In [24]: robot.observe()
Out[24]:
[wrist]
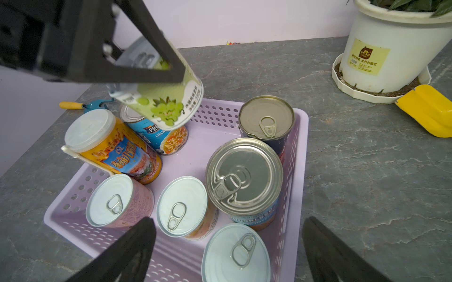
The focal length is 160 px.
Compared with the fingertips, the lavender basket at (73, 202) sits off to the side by 0.255 m left.
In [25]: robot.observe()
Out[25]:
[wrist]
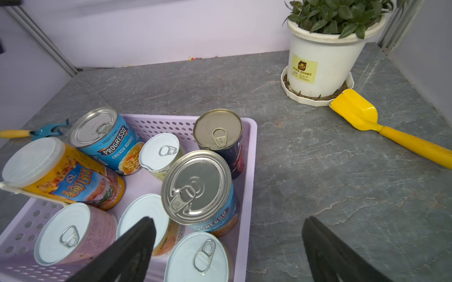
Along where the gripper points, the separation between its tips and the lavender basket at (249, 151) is 0.141 m.
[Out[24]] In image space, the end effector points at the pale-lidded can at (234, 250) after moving down.
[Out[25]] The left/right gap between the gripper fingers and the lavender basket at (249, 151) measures 0.032 m right.
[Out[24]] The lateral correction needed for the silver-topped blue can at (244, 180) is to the right.
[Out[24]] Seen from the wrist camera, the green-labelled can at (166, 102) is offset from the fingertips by 0.055 m left.
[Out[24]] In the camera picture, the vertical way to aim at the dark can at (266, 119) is up.
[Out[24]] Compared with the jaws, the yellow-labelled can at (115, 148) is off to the left.
